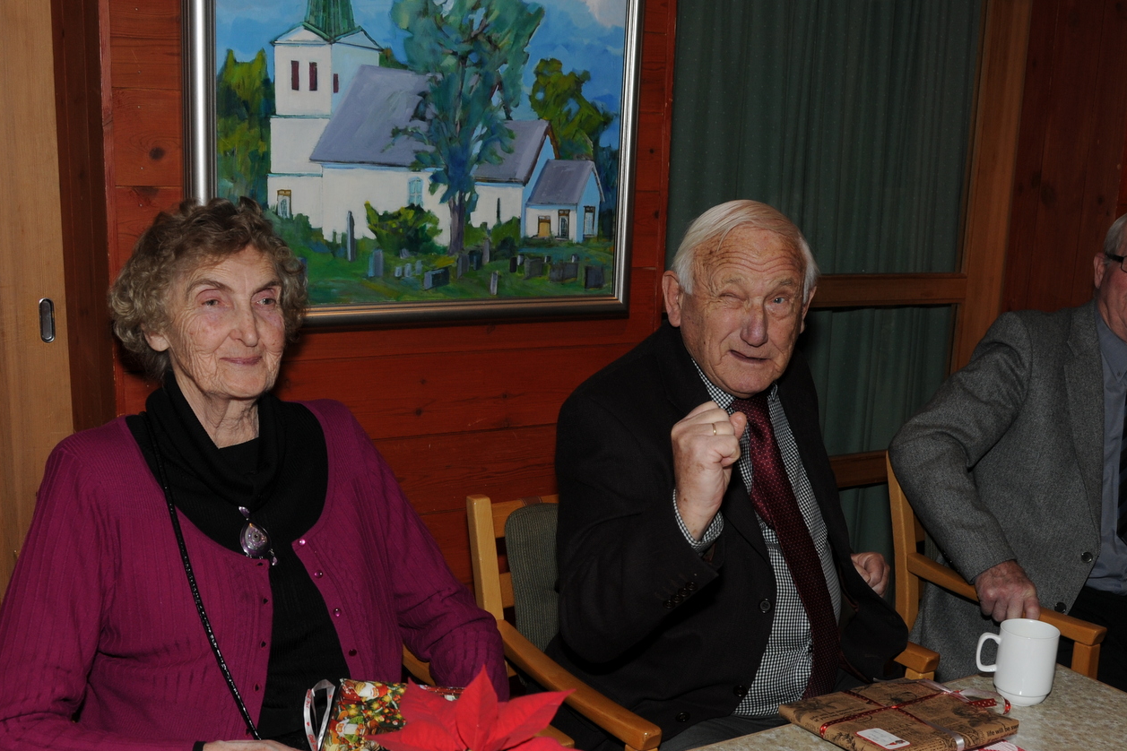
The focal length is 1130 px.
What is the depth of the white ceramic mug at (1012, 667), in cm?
168.6
